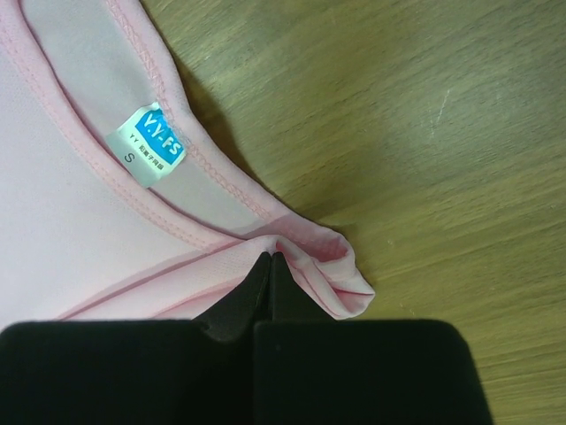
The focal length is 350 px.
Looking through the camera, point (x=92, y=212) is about 0.175 metres away.
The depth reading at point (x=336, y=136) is 0.136 metres.
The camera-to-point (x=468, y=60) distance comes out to 0.116 metres.
